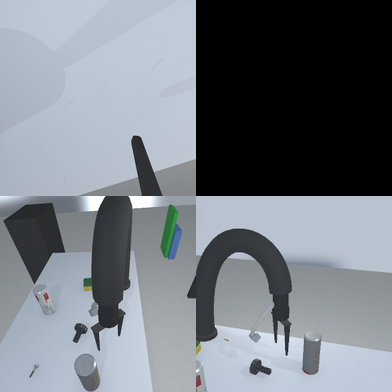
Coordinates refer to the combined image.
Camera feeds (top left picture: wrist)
The spot at pixel (73, 117) is how far from the camera in mm?
=> 126
From where this photo was taken, how far away is the spot at pixel (161, 170) in mm?
=> 2028
What's the range from the camera to the spot at pixel (92, 111) in mm?
=> 122
